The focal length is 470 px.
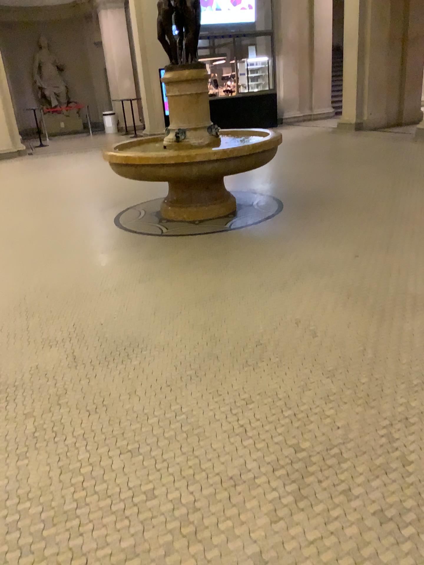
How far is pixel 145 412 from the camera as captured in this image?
214 centimetres

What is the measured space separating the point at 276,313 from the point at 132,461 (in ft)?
4.52

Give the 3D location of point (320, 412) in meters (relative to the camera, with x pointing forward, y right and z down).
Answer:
(2.04, 0.47, 0.59)

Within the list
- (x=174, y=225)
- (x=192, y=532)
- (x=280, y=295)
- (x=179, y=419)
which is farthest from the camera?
(x=174, y=225)

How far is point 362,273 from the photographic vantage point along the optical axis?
11.0 ft

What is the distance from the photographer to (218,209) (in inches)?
188

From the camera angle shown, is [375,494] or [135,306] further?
[135,306]

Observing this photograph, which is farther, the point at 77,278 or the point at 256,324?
the point at 77,278

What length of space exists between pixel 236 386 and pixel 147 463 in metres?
0.60

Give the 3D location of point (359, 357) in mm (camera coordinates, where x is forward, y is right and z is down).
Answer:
(2400, 761, 415)

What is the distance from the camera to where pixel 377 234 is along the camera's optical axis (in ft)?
13.6

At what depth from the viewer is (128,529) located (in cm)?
157

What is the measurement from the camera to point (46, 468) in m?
1.86

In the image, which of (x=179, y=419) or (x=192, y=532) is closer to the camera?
(x=192, y=532)

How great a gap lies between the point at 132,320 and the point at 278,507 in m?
1.67

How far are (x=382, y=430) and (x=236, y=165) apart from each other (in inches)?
129

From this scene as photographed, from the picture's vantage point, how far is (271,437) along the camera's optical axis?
1.92 metres

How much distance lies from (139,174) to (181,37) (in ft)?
5.03

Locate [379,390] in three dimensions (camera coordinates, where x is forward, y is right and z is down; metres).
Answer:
(2.14, 0.77, 0.52)

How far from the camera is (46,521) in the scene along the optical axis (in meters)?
1.63

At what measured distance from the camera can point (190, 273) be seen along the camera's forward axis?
364cm

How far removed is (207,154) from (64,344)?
2490 mm

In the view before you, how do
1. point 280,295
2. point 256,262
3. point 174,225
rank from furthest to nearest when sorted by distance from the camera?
point 174,225 → point 256,262 → point 280,295
